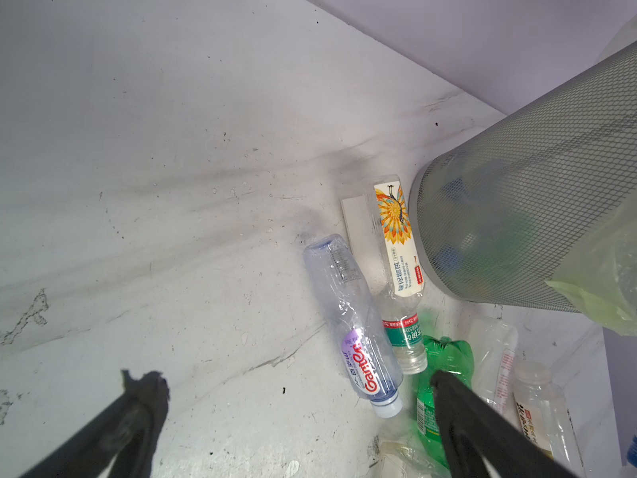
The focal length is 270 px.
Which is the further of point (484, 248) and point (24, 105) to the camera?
point (484, 248)

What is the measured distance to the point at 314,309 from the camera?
30.4 centimetres

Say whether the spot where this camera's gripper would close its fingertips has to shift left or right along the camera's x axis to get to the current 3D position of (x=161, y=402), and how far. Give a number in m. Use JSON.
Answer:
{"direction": "left", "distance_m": 0.049}

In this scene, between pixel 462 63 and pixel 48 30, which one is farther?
pixel 462 63

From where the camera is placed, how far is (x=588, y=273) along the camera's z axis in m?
0.22

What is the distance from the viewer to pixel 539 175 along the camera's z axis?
25.1 centimetres

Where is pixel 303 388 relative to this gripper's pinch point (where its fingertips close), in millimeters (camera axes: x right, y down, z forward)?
(-12, 99, 189)

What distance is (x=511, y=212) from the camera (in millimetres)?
274

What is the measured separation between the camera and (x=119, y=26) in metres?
0.25

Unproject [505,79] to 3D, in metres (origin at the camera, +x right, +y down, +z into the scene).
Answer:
(0.337, -0.272, 0.504)

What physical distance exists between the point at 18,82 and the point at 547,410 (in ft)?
2.27

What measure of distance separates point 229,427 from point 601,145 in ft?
1.23

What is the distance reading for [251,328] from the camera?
269 mm

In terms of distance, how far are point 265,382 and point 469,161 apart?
32.4 cm

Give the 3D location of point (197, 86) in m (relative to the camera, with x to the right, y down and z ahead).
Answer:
(-0.130, -0.153, 0.278)

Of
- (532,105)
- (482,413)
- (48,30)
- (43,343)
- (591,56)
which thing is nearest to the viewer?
(482,413)

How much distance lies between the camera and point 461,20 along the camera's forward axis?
0.41 m

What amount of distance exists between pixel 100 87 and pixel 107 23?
0.07 meters

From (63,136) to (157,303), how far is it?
0.16 metres

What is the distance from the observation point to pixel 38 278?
0.20 m

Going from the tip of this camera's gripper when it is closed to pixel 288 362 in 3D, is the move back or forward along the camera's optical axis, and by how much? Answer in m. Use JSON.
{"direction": "forward", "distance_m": 0.185}

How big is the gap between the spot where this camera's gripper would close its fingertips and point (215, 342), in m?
0.19

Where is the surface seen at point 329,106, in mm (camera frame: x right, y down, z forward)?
(14, -164, 356)

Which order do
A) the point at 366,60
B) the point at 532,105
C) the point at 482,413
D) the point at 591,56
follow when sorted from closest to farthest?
the point at 482,413 → the point at 532,105 → the point at 366,60 → the point at 591,56

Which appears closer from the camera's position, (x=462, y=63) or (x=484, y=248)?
(x=484, y=248)

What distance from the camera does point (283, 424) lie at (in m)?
0.27

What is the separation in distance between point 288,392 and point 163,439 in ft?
0.38
